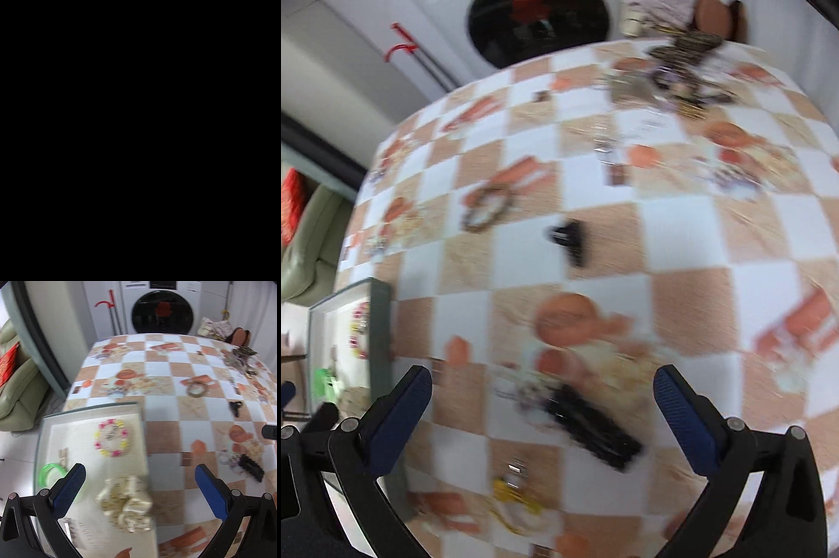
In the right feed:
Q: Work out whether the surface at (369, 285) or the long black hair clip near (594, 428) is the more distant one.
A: The surface at (369, 285) sits farther back.
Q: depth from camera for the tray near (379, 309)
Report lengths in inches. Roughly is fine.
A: Roughly 10 in.
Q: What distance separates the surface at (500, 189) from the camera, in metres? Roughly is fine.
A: 0.26 m from the camera.
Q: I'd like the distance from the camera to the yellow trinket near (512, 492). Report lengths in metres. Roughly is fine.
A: Roughly 0.16 m from the viewpoint.
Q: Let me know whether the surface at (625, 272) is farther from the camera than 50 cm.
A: nope
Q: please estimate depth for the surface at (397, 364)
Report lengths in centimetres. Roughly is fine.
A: 24 cm, roughly.
